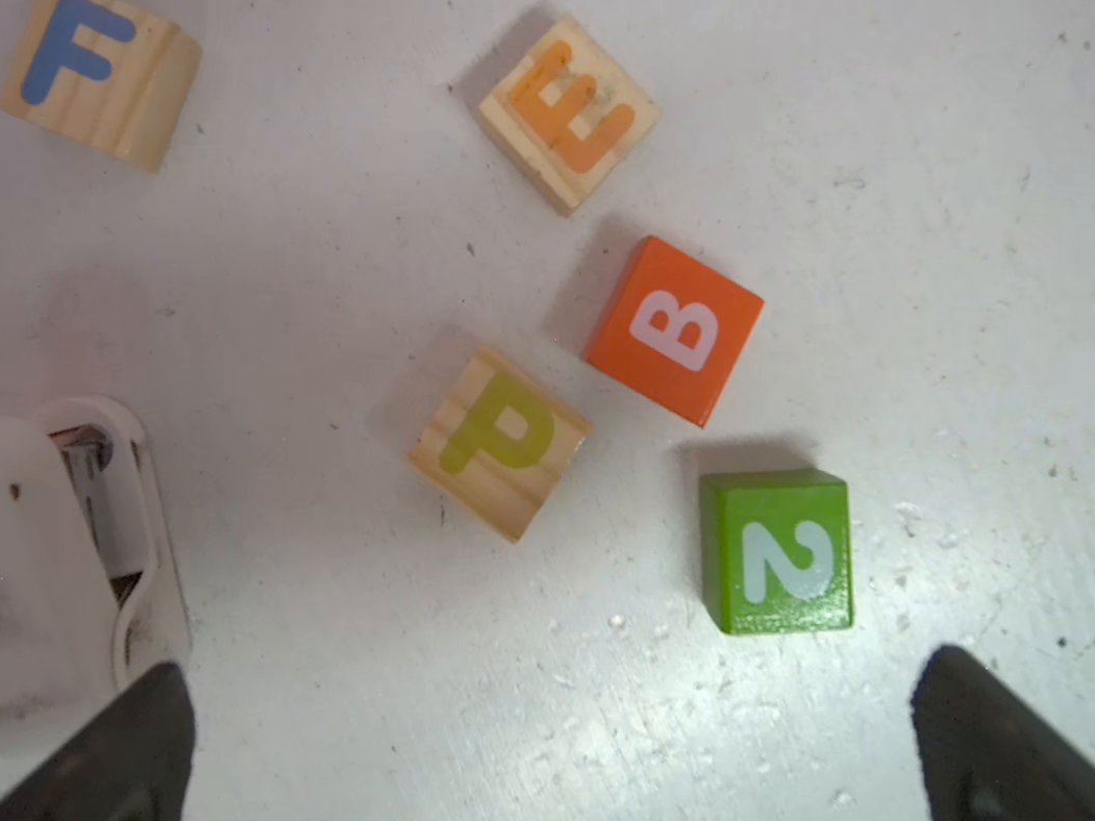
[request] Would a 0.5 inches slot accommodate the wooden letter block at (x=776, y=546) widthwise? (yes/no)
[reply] No
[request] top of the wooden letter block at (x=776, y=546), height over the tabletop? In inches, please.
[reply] 0.6 inches
